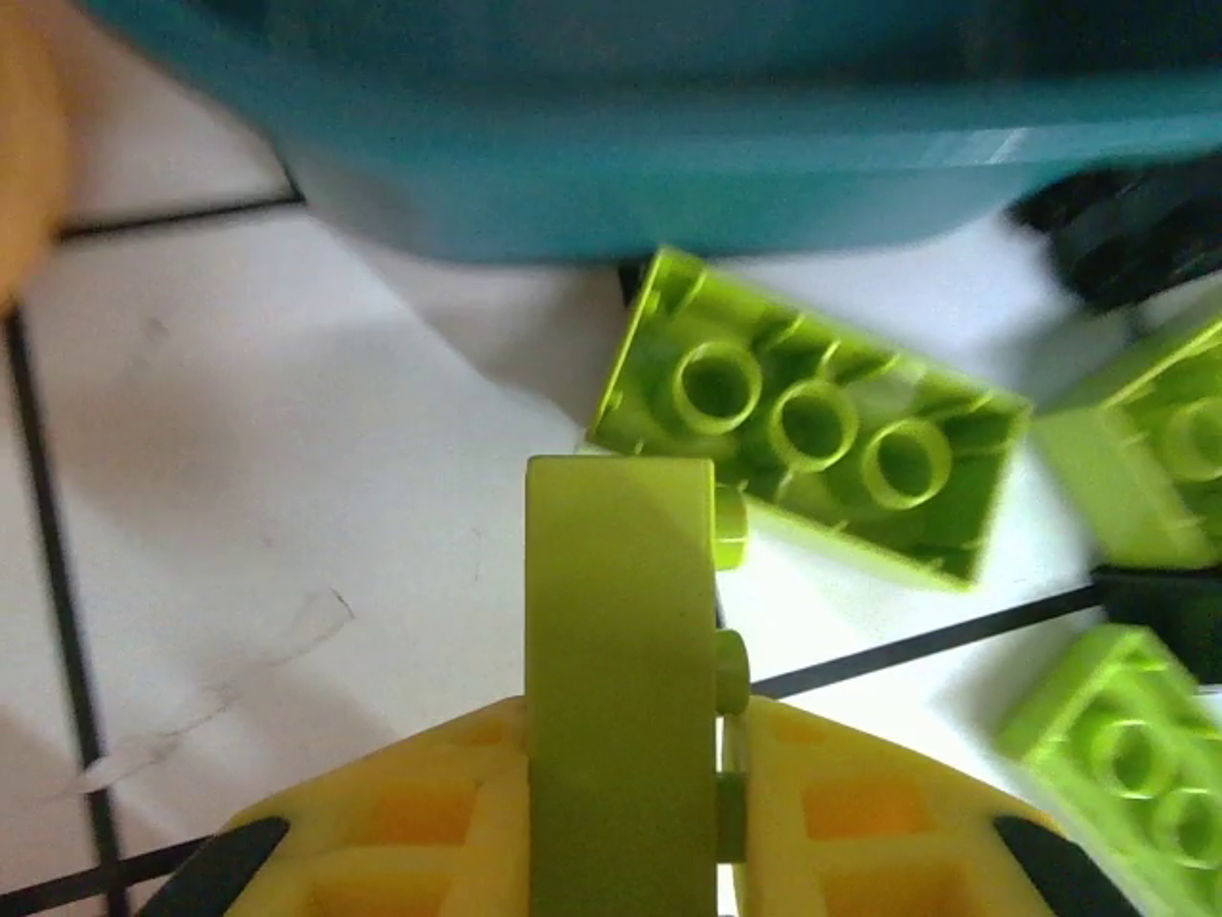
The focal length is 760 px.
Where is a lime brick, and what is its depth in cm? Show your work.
Pixel: (621, 652)
Edges: (526, 685), (749, 685)
Size in pixels = 749 − 526 = 223 px
Physical size ≈ 2.4 cm
Depth = focal length × physical size / size in pixels = 760 × 2.4 / 223 = 8.2 cm
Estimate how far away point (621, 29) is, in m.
0.136
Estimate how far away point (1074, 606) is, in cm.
13.9
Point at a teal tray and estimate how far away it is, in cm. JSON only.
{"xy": [669, 172], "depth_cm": 7.1}
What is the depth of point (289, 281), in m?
0.125
